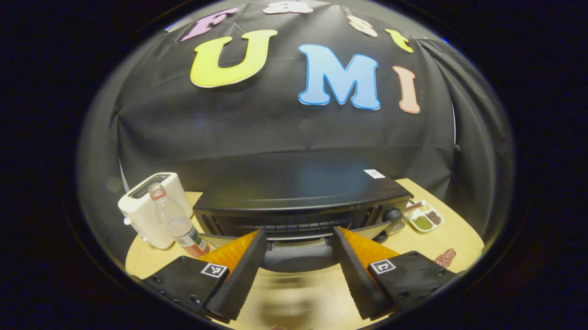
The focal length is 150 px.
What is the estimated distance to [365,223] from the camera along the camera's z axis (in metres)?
0.210

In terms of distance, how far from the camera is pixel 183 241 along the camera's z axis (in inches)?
6.70

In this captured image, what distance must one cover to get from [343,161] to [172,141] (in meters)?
0.607

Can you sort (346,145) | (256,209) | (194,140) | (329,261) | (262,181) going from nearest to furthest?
1. (329,261)
2. (256,209)
3. (262,181)
4. (194,140)
5. (346,145)

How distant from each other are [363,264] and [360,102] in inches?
22.83

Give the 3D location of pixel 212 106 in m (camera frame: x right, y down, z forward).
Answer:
(-0.280, -0.237, 0.404)

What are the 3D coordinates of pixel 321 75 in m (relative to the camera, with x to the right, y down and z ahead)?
(0.095, -0.370, 0.419)

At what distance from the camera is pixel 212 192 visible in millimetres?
207

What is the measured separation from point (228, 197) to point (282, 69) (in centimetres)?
47.6

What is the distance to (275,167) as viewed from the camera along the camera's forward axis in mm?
321

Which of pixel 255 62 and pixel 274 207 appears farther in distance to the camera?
pixel 255 62

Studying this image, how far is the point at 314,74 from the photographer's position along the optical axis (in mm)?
415

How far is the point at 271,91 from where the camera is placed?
1.387ft

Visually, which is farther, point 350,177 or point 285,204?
point 350,177

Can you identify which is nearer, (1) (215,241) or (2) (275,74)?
(1) (215,241)

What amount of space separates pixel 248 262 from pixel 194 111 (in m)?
0.542

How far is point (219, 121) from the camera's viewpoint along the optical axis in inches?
16.92

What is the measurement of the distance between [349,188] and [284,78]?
1.447ft

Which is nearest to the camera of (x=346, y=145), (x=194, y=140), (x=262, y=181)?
(x=262, y=181)

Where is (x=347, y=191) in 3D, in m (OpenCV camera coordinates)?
(0.080, 0.041, 0.208)

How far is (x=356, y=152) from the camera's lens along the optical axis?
55.9 cm

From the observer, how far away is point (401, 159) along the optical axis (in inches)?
24.13

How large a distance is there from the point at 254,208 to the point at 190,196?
500 mm
